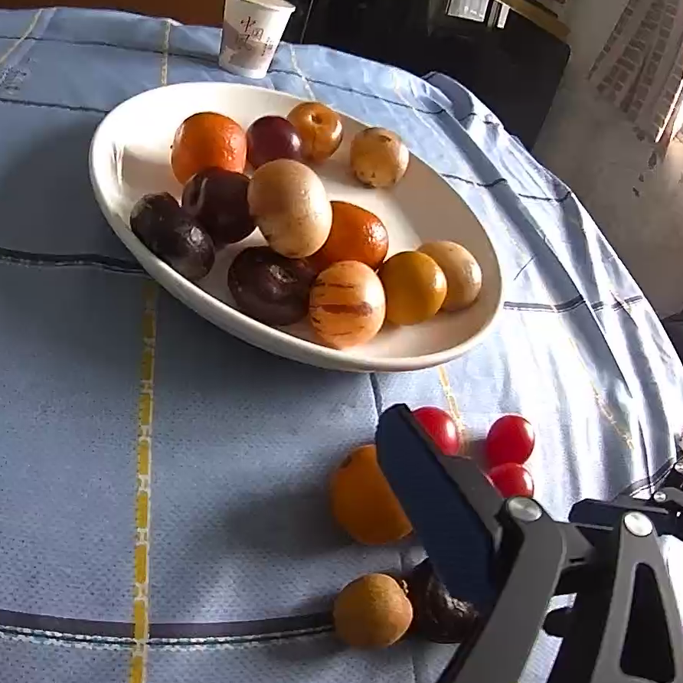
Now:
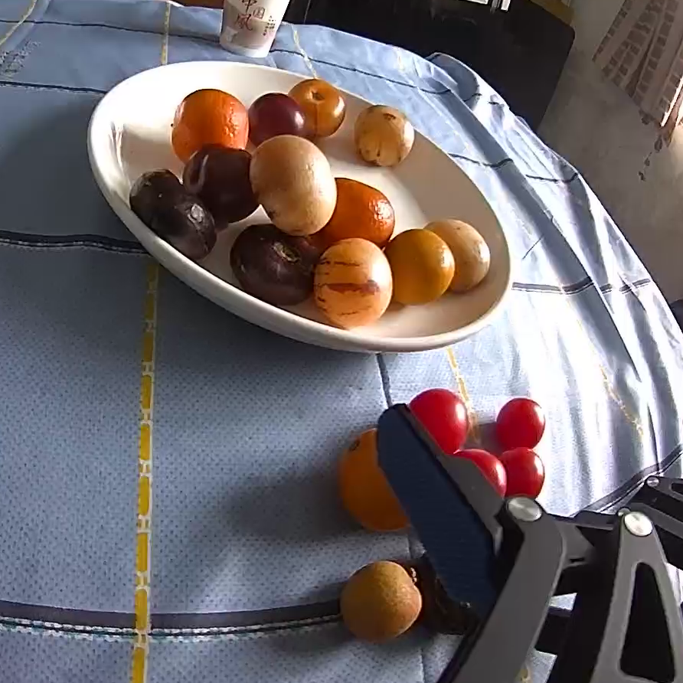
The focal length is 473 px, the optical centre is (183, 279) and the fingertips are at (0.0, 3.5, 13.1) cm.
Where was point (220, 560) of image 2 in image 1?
[216, 572]
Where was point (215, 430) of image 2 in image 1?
[210, 447]
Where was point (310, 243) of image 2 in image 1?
[306, 265]
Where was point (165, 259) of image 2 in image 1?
[163, 279]
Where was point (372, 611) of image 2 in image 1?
[365, 621]
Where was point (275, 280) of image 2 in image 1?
[271, 301]
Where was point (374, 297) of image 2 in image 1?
[367, 318]
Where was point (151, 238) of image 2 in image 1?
[151, 259]
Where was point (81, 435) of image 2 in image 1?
[80, 451]
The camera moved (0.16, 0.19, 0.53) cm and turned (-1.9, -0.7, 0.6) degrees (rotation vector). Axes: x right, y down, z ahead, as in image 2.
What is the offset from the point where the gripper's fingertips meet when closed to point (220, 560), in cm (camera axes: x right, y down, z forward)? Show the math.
In image 1: (216, 572)
Lens distortion: too large to triangulate
Estimated depth ~ 13.8 cm
Right of the camera ~ 1.3 cm
Down from the camera ~ 9.4 cm
Offset = (right, down, depth) - fingertips = (1.3, 9.4, 13.8) - (0.0, 3.5, 13.1) = (1.3, 5.9, 0.7) cm
Would closing now pinch that exact spot? no
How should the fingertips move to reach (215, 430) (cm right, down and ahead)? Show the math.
In image 1: (210, 447)
Lens distortion: small
With the camera's turn undone = (210, 447) rotated by (1.9, 0.7, -0.6) degrees = (217, 429)
Disparity in x = 217 - 215 = 2 px, too small to triangulate
Estimated depth ~ 17.1 cm
Right of the camera ~ 1.2 cm
Down from the camera ~ 5.7 cm
Offset = (right, down, depth) - fingertips = (1.2, 5.7, 17.1) - (0.0, 3.5, 13.1) = (1.2, 2.2, 4.0) cm
Would closing now pinch that exact spot? no
